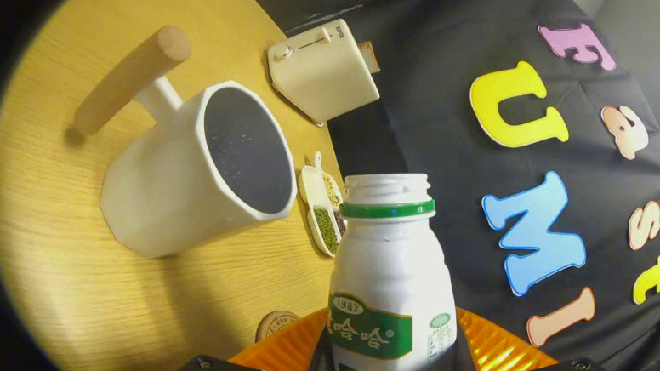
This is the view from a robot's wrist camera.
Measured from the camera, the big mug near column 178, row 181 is 10 cm away.
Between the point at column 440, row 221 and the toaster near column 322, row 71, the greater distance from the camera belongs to the point at column 440, row 221.
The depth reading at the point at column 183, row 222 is 12 cm.
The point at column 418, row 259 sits 9 cm from the camera.
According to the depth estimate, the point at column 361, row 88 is 50 cm from the camera.
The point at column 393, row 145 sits 73 cm from the camera.
